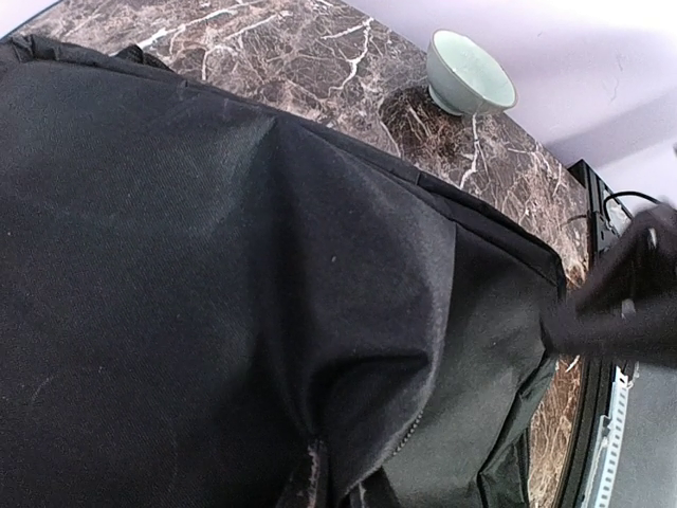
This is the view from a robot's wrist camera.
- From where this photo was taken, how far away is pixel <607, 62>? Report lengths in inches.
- ~14.4 inches
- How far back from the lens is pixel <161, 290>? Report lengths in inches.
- ~6.0 inches
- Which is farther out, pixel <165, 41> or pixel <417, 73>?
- Pixel <417, 73>
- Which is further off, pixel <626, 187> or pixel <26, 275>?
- Pixel <626, 187>
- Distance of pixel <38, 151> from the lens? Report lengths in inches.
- ~5.6 inches
